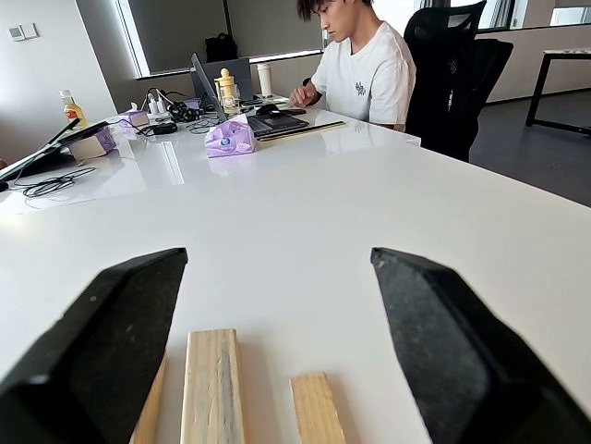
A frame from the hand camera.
With the spot at pixel (x=574, y=328) as zero, what's the depth of the spot at pixel (x=191, y=138)?
Answer:
732 mm more distance.
How far back is the spot at pixel (x=250, y=283) relative to the spot at pixel (x=283, y=338), as seen by the camera?
Answer:
It's 57 mm deeper.
What's the camera depth reading for the spot at pixel (x=315, y=186)?
Answer:
About 446 mm.
How far from the camera would you say the spot at pixel (x=174, y=281) is?
Answer:
I'd estimate 90 mm.
How far do you reckon the spot at pixel (x=191, y=138) is from the spot at pixel (x=174, y=281)?
Answer:
They're about 935 mm apart.
